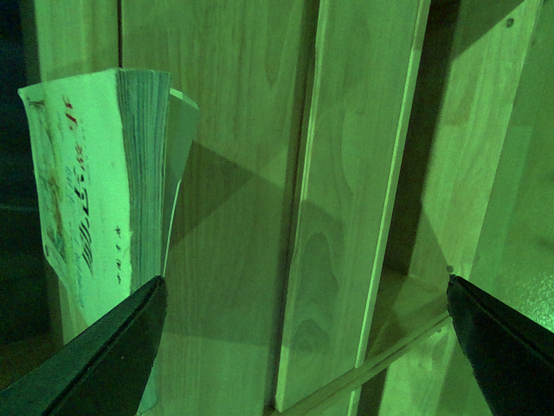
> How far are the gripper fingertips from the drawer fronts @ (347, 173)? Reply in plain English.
Around 26.9 centimetres, I'd say.
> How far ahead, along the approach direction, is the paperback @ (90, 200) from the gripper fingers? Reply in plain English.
7.1 centimetres ahead.
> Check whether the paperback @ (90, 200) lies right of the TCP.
No.
